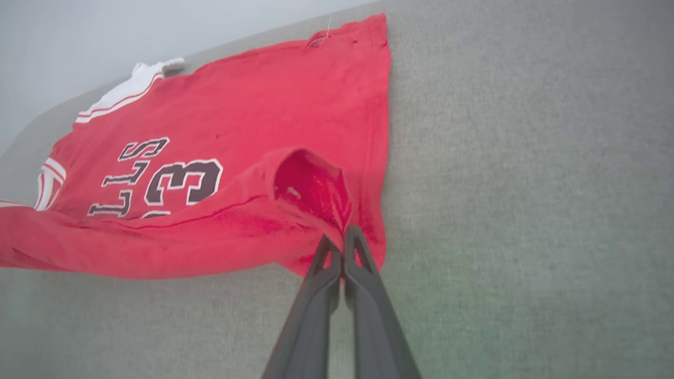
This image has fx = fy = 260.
which is deeper pixel <625, 166> or pixel <190, 32>
[A] pixel <190, 32>
[B] pixel <625, 166>
A
Do you think pixel <116, 52> or pixel <213, 257> is closer to the camera?
[A] pixel <213, 257>
[B] pixel <116, 52>
A
From the camera's viewpoint, is pixel <165, 201> closer in than pixel <571, 129>?
[A] Yes
[B] No
B
Camera-to-pixel <421, 139> range?
[A] 75.7 centimeters
[B] 47.9 centimeters
[C] 19.3 centimeters
[D] 30.4 centimeters
C
Determine the distance from pixel <213, 257> to pixel <116, 52>.
[A] 32.6 centimeters
[B] 68.7 centimeters
[C] 144.5 centimeters
B
